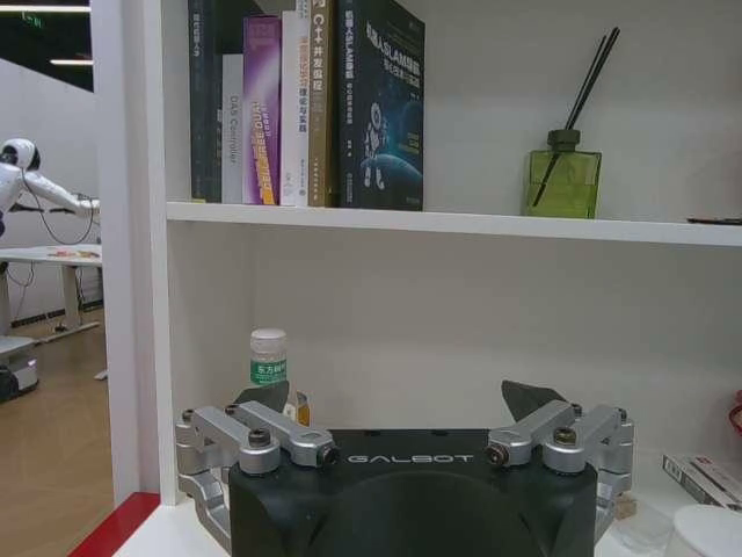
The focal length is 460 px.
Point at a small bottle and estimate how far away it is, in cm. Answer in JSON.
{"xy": [562, 176], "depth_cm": 58.5}
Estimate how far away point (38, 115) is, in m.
3.816
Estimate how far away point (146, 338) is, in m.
0.740
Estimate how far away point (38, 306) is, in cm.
372.8
